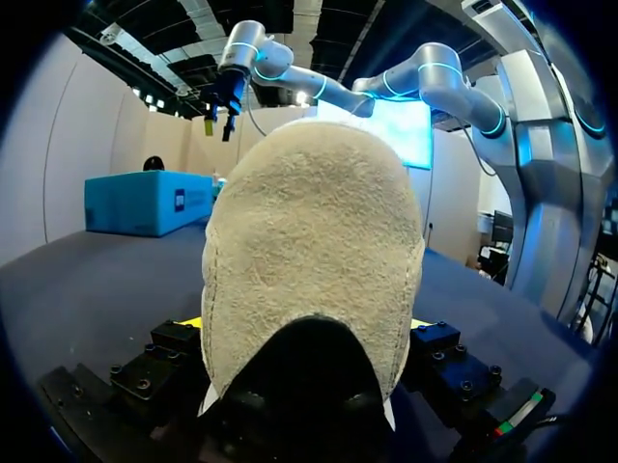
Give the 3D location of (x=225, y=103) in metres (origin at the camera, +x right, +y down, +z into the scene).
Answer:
(-0.209, -0.338, 0.411)

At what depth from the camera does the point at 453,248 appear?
2.190 metres

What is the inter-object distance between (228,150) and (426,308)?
103.74 inches

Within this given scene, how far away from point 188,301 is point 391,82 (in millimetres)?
724

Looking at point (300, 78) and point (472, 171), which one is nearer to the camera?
point (300, 78)

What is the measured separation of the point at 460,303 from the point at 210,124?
1.833ft

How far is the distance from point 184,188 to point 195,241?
0.197 meters

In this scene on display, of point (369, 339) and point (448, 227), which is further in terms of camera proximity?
point (448, 227)

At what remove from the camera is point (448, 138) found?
189.2cm

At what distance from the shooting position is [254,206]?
1.99 inches

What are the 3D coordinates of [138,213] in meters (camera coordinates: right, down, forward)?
(-0.364, -0.048, 0.327)

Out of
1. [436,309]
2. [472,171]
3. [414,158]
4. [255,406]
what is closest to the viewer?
[255,406]

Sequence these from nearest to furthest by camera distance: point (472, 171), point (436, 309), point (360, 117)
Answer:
point (436, 309), point (360, 117), point (472, 171)

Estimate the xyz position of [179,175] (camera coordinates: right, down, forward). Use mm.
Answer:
(-312, -149, 411)

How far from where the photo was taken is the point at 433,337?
6.5cm

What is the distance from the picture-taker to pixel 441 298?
208 millimetres

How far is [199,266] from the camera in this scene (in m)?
0.246

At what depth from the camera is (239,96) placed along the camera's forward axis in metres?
0.421

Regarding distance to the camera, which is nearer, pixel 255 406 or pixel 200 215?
pixel 255 406

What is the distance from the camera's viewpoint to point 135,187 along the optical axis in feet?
1.019

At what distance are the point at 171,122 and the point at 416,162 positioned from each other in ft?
9.461

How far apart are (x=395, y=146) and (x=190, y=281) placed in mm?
1734

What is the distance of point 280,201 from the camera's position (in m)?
0.050
